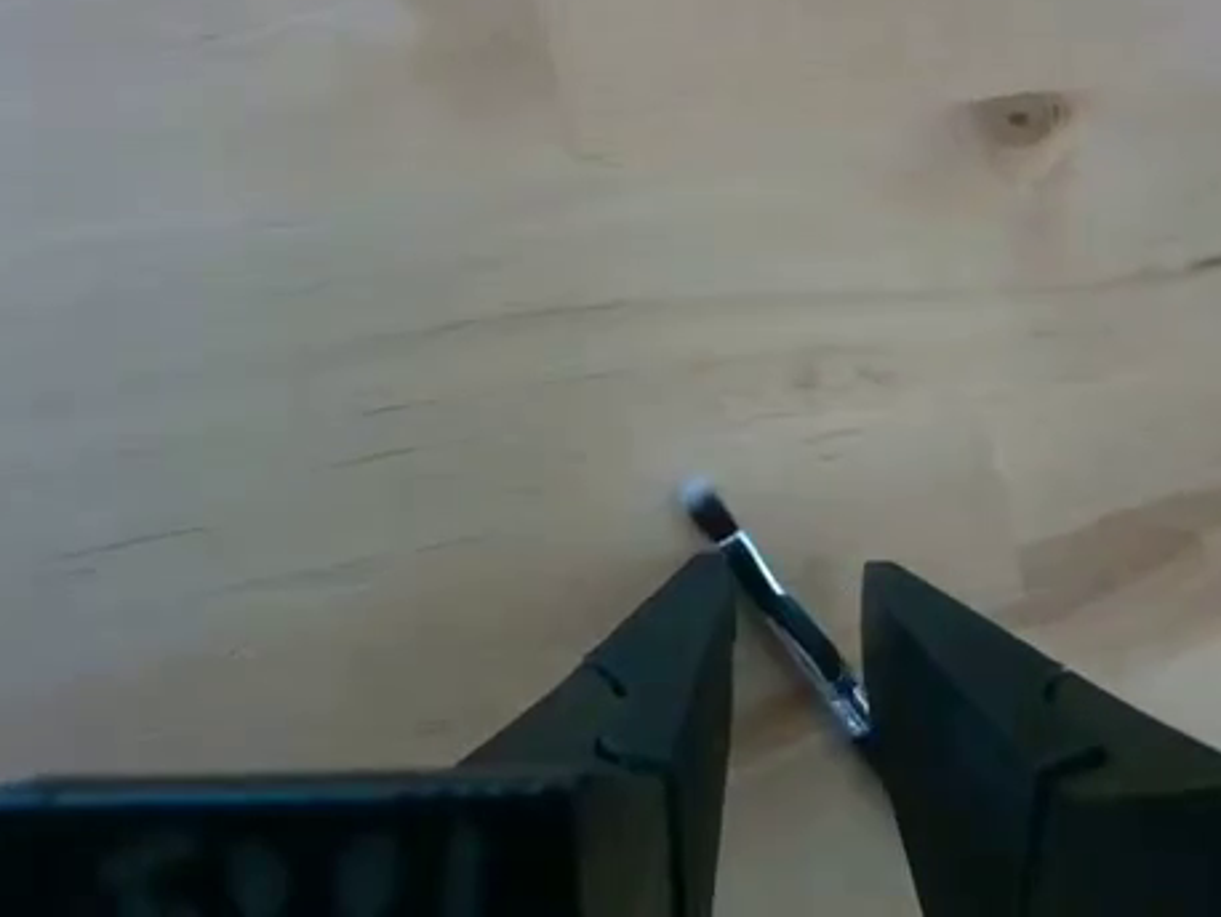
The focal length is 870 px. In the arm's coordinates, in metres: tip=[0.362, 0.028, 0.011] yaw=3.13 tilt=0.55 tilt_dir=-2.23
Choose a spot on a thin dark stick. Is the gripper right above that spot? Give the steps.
Thin dark stick: pixel (769, 598)
Going straight down, the gripper lands at: (794, 594)
Error right in the picture: about -0.003 m
Error up in the picture: about 0.000 m
Picture right, in the arm's axes = (cos(yaw), sin(yaw)) = (cos(3.13), sin(3.13)) = (-1.000, 0.012)
Picture up, in the arm's axes = (-sin(yaw), cos(yaw)) = (-0.012, -1.000)
Move = error right * picture right + error up * picture up = -0.003 * (-1.000, 0.012) + 0.000 * (-0.012, -1.000) = (0.003, 0.000) m
New position = tip + move = (0.362, 0.028) + (0.003, 0.000) = (0.365, 0.028) m
Distance to move = sqrt(0.003^2 + 0.000^2) = 0.003 m
Lined up (within 0.02 m)? 0.003 < 0.02, so yes
